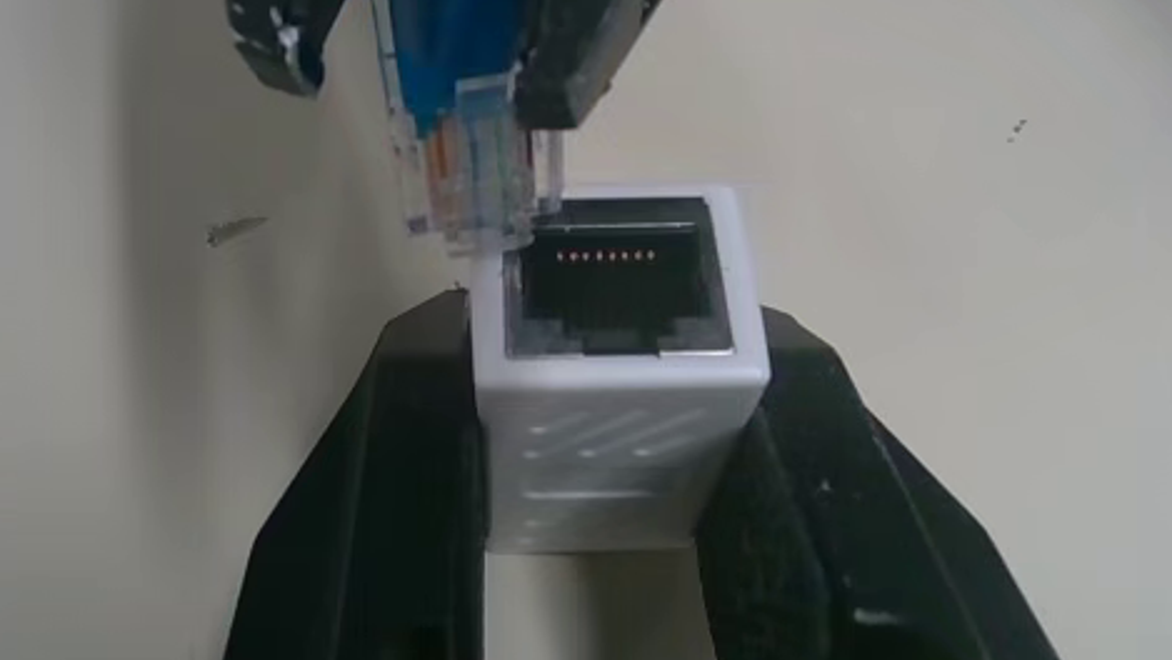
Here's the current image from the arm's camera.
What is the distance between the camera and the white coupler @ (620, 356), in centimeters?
7.0
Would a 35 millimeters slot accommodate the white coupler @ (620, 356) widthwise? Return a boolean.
True
